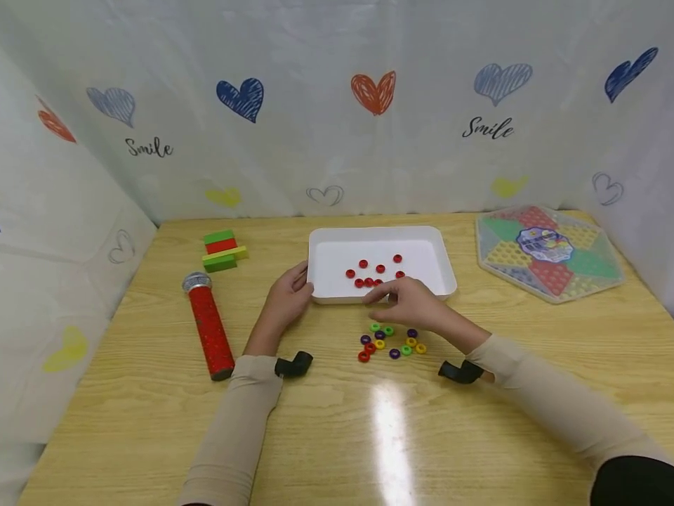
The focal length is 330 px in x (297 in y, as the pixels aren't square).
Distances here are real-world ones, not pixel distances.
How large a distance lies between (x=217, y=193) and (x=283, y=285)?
11.60 inches

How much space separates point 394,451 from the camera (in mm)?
445

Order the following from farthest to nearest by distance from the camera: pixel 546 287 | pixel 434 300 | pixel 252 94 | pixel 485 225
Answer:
pixel 485 225
pixel 546 287
pixel 252 94
pixel 434 300

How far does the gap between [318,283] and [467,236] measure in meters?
0.357

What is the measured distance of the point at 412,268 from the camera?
64.5 centimetres

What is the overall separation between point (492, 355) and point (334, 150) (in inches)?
17.66

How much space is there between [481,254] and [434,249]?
0.101 m

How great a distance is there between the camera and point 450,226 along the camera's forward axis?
0.751 meters

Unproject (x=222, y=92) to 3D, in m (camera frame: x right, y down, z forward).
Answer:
(-0.181, -0.282, 0.515)

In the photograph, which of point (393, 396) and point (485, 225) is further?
point (485, 225)

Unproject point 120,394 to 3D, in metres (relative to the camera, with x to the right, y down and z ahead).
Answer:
(-0.334, 0.243, 0.498)

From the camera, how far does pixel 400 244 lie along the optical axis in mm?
677

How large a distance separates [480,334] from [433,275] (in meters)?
0.213

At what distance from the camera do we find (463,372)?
46.5cm

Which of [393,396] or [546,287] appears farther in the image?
[546,287]

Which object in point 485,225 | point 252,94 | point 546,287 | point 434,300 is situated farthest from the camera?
point 485,225

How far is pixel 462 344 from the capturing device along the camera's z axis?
17.14 inches

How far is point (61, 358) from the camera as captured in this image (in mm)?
478

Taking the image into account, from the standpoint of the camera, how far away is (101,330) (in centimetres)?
56.5

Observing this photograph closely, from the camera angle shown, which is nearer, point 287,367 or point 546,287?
point 287,367

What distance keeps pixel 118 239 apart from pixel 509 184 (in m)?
0.810

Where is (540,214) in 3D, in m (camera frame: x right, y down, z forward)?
(0.465, -0.098, 0.752)

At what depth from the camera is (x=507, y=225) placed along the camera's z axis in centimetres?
72.1
